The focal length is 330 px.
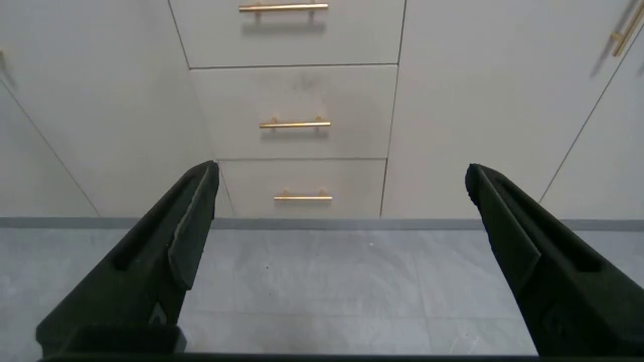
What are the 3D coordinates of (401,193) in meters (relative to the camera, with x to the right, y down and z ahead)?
(0.197, 0.029, 0.804)

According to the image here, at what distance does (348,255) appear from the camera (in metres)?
0.90

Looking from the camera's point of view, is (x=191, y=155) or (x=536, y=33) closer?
(x=536, y=33)

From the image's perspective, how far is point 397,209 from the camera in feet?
2.77

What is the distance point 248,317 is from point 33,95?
0.67 m

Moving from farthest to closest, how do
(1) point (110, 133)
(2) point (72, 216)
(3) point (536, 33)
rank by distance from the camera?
(2) point (72, 216) > (1) point (110, 133) > (3) point (536, 33)

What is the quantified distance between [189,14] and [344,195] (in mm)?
500

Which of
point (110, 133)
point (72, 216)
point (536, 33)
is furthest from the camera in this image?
point (72, 216)

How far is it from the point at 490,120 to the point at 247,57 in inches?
19.22

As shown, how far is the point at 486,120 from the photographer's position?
25.78 inches

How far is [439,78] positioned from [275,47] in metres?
0.30

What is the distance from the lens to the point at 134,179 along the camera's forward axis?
2.676ft

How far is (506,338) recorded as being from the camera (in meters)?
0.73

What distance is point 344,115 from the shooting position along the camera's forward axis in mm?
659

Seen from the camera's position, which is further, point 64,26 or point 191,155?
point 191,155

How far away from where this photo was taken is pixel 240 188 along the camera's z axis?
81.3cm

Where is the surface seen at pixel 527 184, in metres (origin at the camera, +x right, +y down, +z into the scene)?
(0.487, 0.006, 0.770)

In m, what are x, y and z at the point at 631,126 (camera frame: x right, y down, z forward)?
(0.622, -0.113, 0.653)

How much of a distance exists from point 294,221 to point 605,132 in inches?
29.64

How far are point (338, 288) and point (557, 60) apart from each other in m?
0.66

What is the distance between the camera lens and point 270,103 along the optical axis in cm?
64.6

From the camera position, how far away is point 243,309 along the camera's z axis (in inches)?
31.72

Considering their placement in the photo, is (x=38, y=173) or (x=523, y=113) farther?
(x=38, y=173)
